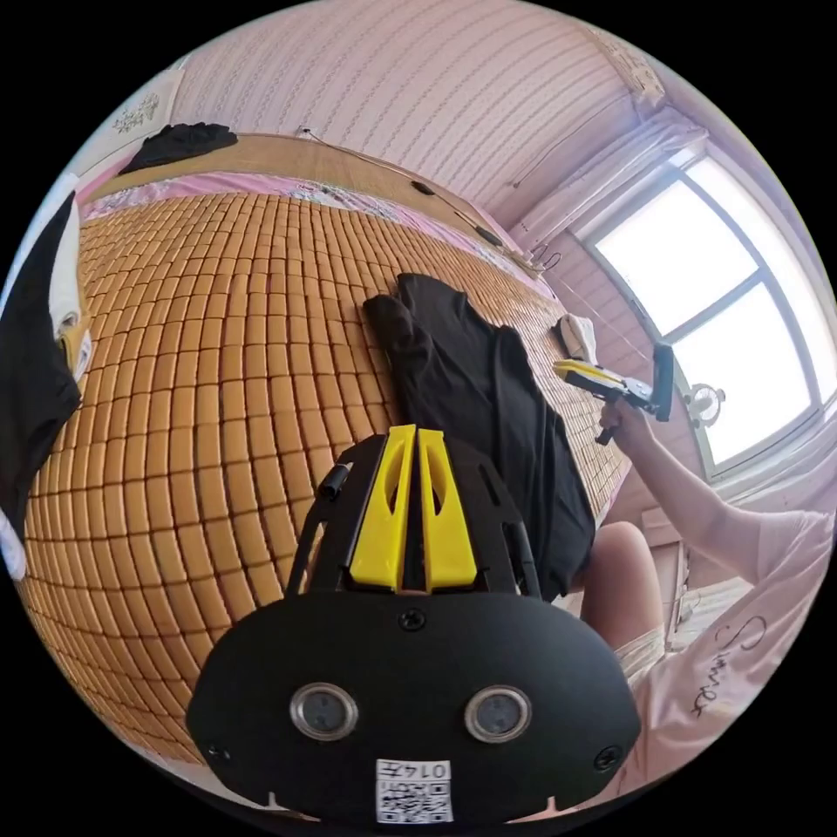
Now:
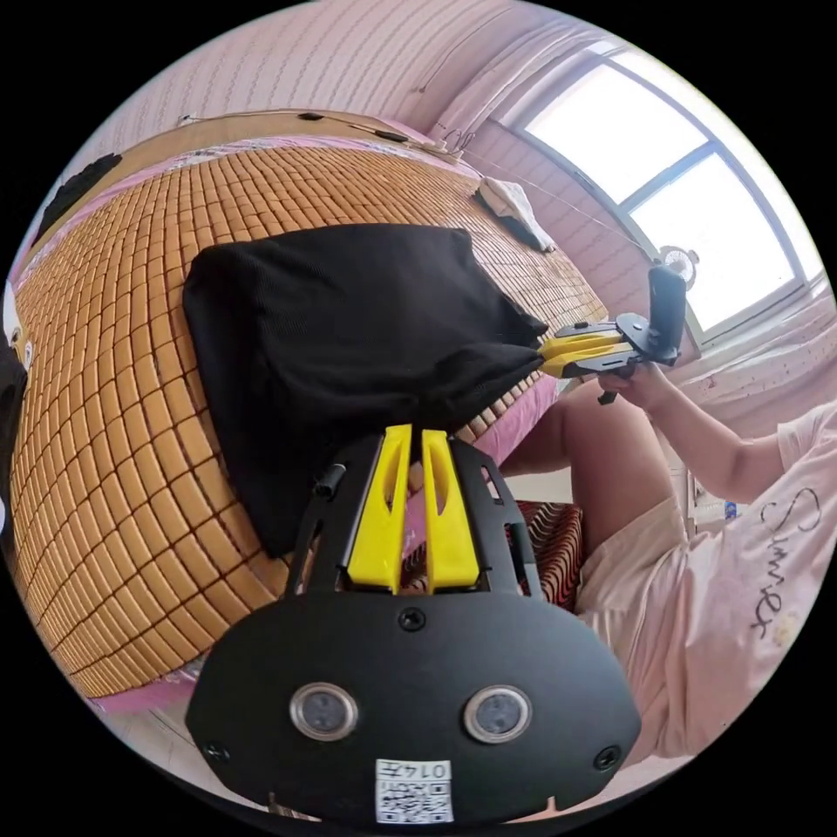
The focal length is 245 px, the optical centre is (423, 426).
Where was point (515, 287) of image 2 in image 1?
[580, 445]
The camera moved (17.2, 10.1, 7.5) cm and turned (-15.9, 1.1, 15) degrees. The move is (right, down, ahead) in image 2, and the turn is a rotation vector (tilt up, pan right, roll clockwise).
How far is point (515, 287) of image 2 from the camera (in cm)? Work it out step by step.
In image 1: (580, 445)
Lens distortion: too large to triangulate
Estimated depth ≈ 47.9 cm
